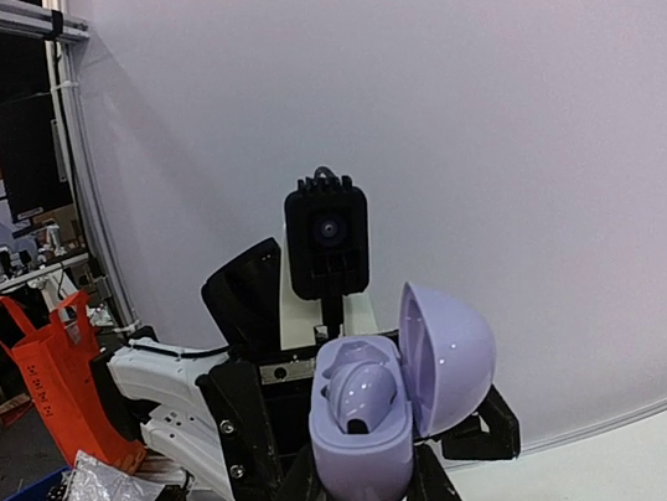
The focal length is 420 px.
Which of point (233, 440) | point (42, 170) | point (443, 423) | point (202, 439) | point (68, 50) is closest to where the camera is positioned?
point (443, 423)

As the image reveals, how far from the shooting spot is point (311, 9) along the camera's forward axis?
1.483 ft

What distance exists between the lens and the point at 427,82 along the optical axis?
0.468m

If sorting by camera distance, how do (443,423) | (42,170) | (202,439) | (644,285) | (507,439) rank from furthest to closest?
(42,170), (644,285), (202,439), (507,439), (443,423)

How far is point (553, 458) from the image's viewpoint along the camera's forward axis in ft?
1.689

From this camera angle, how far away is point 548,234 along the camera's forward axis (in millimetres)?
509

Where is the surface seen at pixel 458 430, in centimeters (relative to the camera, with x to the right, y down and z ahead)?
(5.5, 8.1, 17.3)

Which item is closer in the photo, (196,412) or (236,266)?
(236,266)

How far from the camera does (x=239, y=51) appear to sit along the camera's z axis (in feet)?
1.557

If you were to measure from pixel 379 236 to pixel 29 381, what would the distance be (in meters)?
0.631

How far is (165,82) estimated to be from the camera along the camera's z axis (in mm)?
492

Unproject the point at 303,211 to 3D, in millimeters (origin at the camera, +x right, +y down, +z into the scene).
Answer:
(-13, -17, 179)

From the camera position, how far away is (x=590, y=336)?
0.549m

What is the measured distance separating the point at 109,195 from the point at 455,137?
47.3 centimetres

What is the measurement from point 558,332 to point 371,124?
39.7 centimetres

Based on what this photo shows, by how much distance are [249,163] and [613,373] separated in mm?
642

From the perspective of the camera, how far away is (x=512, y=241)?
0.515 meters

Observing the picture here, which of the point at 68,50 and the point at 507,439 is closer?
the point at 507,439

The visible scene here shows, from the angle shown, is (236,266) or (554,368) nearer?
(236,266)

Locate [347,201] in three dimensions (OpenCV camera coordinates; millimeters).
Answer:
(6, -21, 181)

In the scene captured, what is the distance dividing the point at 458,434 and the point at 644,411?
2.169ft

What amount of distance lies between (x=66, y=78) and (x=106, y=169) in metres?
0.146

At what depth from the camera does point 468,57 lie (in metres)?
0.454
